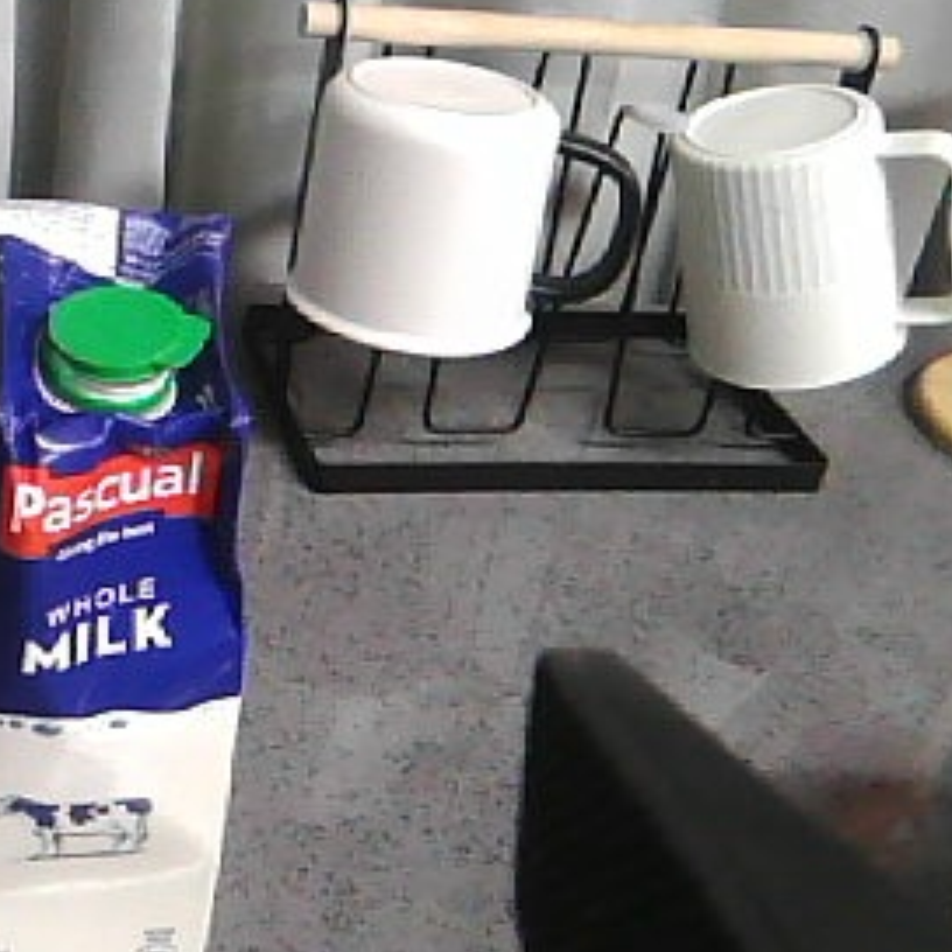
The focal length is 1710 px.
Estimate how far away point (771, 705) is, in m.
0.600
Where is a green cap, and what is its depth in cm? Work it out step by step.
Position in the image: (120, 337)
Edges: (51, 337), (189, 358)
Span in pixels = sqrt((189 - 51)^2 + (358 - 337)^2) = 140 px
True span ≈ 3.0 cm
Depth = focal length * true span / span in pixels = 1710 * 3.0 / 140 = 36.6 cm
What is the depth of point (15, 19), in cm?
76.4
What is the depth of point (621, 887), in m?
0.096
